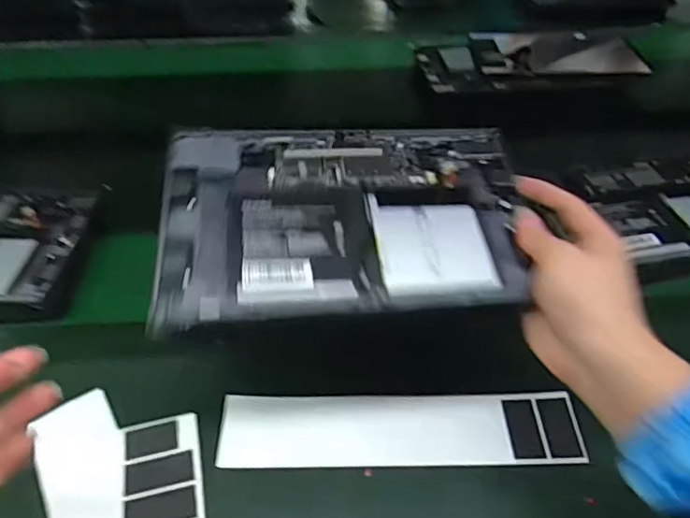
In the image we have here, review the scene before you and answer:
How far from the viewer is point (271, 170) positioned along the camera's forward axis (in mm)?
414

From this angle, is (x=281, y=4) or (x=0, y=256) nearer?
(x=0, y=256)

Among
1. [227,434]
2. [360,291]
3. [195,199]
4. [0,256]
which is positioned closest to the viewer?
[360,291]

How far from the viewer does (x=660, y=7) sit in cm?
99.3

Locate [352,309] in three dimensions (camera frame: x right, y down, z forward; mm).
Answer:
(4, 30, 342)

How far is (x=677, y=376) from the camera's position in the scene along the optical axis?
0.969 ft

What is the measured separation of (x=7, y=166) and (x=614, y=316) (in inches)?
44.93

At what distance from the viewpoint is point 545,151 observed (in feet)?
2.16

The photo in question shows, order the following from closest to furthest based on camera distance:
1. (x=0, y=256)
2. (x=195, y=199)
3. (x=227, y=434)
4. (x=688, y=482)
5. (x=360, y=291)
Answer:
1. (x=688, y=482)
2. (x=360, y=291)
3. (x=195, y=199)
4. (x=227, y=434)
5. (x=0, y=256)

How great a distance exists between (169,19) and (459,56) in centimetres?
49.4

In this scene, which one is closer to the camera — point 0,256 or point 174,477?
point 174,477

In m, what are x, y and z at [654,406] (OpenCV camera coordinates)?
(0.163, 0.078, 0.298)

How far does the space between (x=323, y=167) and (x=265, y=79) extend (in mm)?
655

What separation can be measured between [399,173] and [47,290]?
33.3cm

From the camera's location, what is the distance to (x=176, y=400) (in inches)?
17.52

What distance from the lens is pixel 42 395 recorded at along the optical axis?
299 millimetres

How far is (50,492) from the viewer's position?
0.40 metres

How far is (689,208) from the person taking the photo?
58.6 centimetres

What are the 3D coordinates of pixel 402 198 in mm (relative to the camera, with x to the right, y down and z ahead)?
(41, -43, 408)

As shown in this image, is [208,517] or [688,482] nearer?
[688,482]

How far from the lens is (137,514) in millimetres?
388

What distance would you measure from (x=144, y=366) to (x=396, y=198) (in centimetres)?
24.8

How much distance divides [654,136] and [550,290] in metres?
0.46
